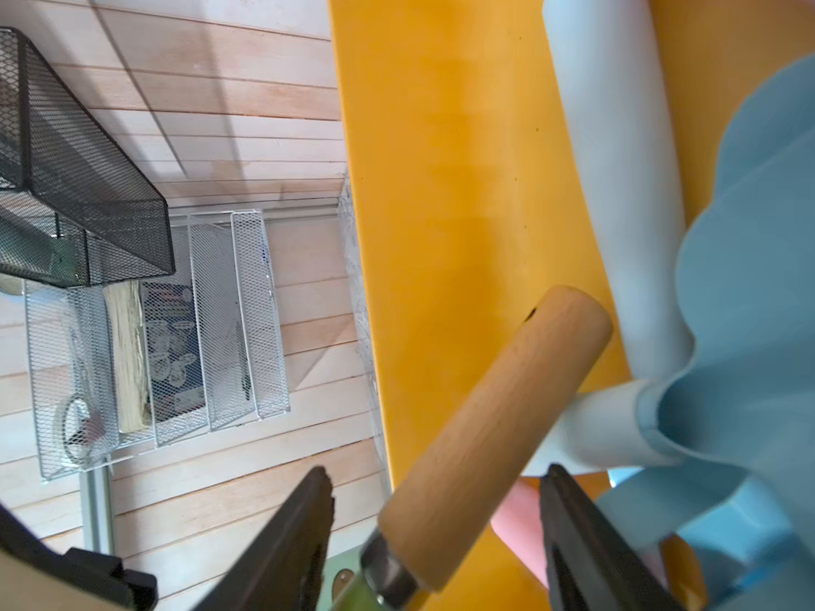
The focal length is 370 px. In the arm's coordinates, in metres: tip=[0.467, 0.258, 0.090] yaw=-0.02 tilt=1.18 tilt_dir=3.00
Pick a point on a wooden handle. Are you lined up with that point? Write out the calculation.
Wooden handle: pixel (504, 404)
Spot straight below the gripper: (441, 487)
Gap right in the picture ≈ 0.002 m
Gap up in the picture ≈ 0.020 m
Picture right, in the arm's axes = (cos(yaw), sin(yaw)) = (cos(-0.02), sin(-0.02)) = (1.000, -0.020)
Picture up, in the arm's axes = (-sin(yaw), cos(yaw)) = (0.020, 1.000)
Move = gap right × picture right + gap up × picture up = 0.002 × (1.000, -0.020) + 0.020 × (0.020, 1.000) = (0.002, 0.020) m
New position = tip + move = (0.467, 0.258) + (0.002, 0.020) = (0.469, 0.278) m
Distance to move = √(0.002² + 0.020²) = 0.02010 m
Lined up (within 0.02 m)? 0.02010 ≥ 0.02, so no
